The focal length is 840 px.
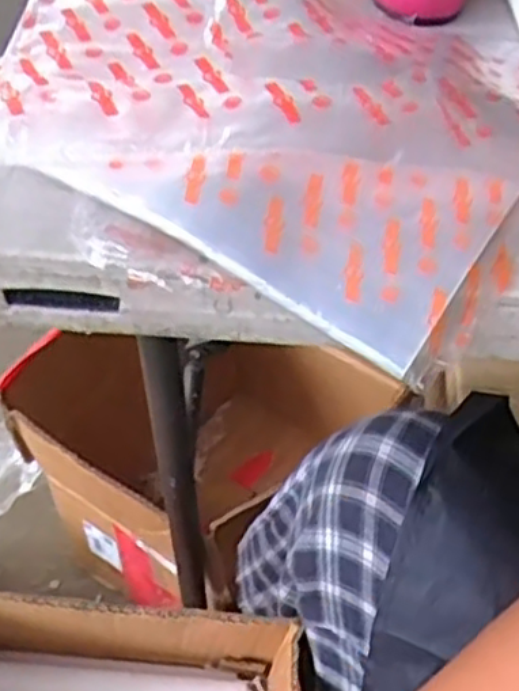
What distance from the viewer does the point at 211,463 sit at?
116.7cm

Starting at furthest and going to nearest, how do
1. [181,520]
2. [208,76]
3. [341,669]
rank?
[181,520], [341,669], [208,76]

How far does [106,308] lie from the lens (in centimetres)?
42.7

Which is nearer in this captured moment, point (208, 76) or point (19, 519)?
point (208, 76)

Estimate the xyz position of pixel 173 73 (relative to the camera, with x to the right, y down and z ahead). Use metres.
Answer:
(-0.042, -0.137, 0.453)

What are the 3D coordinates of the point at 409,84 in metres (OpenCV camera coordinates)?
(0.078, -0.133, 0.441)

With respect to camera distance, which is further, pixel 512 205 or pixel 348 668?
pixel 348 668

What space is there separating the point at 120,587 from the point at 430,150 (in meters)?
0.779

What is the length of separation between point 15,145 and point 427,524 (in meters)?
0.281

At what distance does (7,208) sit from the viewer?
0.427 metres

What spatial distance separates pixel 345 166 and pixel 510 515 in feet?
0.674

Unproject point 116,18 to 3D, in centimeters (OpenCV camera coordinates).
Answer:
(-7.5, -17.4, 48.2)

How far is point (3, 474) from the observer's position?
1090 millimetres

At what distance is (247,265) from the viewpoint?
0.395m

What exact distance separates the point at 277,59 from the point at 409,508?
0.247m

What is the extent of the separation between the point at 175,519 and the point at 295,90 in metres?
0.365

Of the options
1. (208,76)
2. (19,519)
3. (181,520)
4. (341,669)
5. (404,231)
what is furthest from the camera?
(19,519)

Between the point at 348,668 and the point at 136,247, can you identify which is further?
the point at 348,668

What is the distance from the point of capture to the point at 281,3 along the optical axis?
1.560ft

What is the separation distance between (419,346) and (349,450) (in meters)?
0.124

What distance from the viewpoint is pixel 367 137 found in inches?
16.65

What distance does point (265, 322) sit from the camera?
42.3 centimetres

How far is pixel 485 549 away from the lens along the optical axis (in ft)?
1.417
